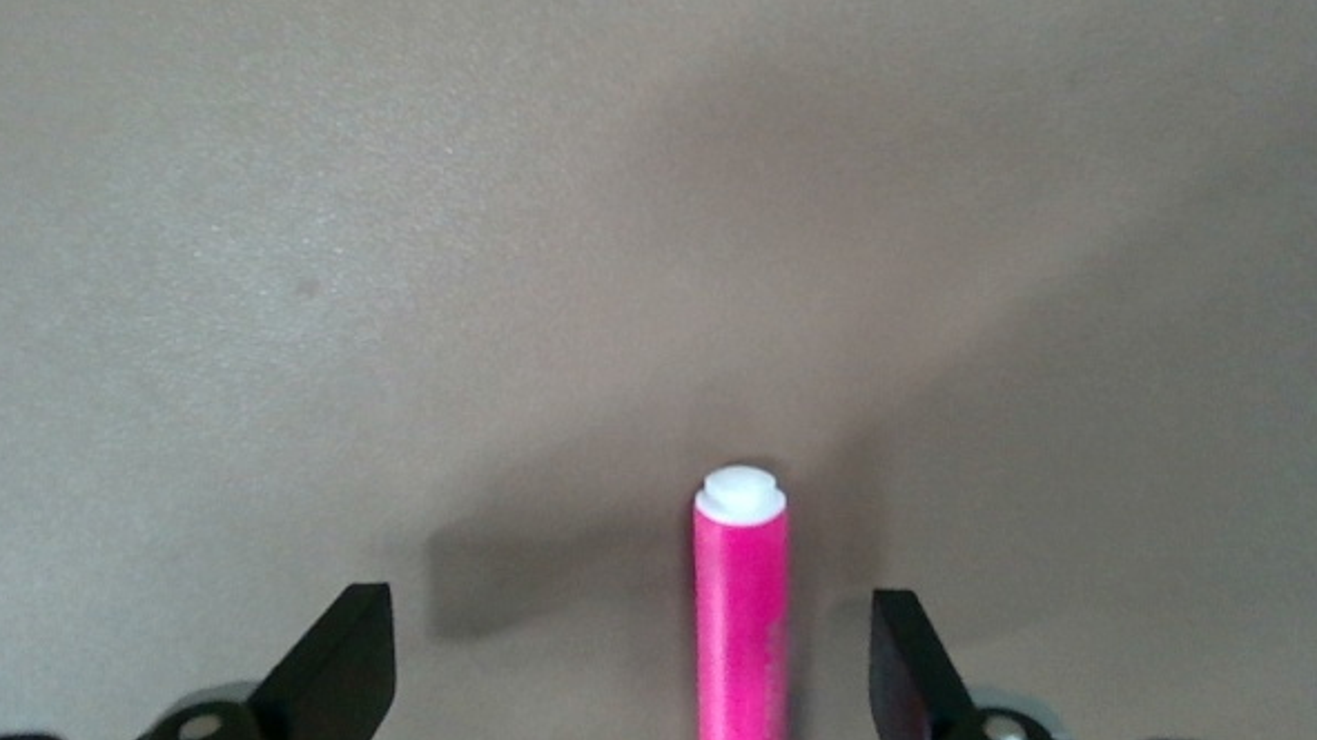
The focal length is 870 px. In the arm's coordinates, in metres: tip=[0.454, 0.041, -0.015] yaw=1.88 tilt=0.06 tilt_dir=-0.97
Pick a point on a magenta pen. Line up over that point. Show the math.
Magenta pen: at (738, 654)
Spot straight below the gripper: (641, 613)
Gap right in the picture ≈ 0.019 m
Gap up in the picture ≈ 0.000 m
Picture right, in the arm's axes = (cos(yaw), sin(yaw)) = (cos(1.88), sin(1.88)) = (-0.304, 0.953)
Picture up, in the arm's axes = (-sin(yaw), cos(yaw)) = (-0.953, -0.304)
Move = gap right * picture right + gap up * picture up = 0.019 * (-0.304, 0.953) + 0.000 * (-0.953, -0.304) = (-0.006, 0.018) m
Goal = tip + move = (0.454, 0.041) + (-0.006, 0.018) = (0.448, 0.059) m
Distance to move = sqrt((-0.006)^2 + 0.018^2) = 0.019 m
Lined up to begin with (within 0.02 m)? 0.019 < 0.02, so yes
